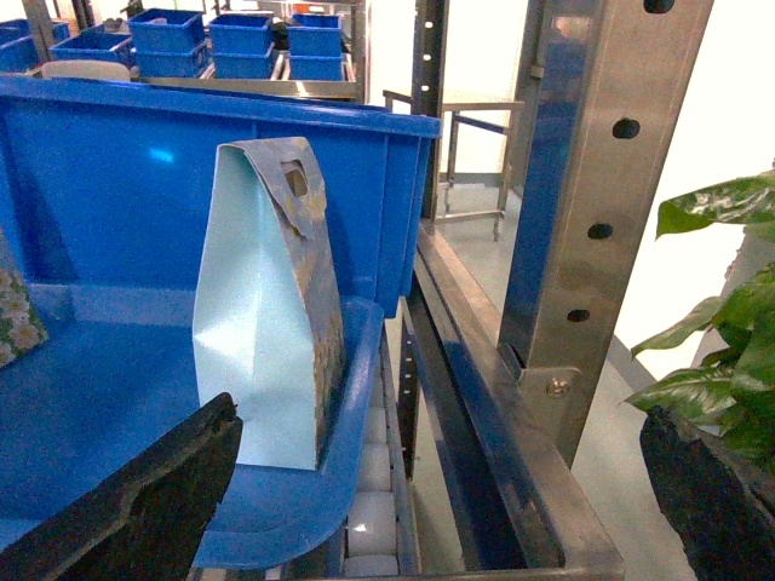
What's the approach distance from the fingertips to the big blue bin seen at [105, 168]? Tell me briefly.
The big blue bin seen at [105, 168]: 290 millimetres.

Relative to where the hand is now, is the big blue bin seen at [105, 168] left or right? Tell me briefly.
Left, judging by the image.

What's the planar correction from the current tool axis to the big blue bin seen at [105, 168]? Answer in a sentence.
The gripper should go 236 millimetres to the left and 28 millimetres down.

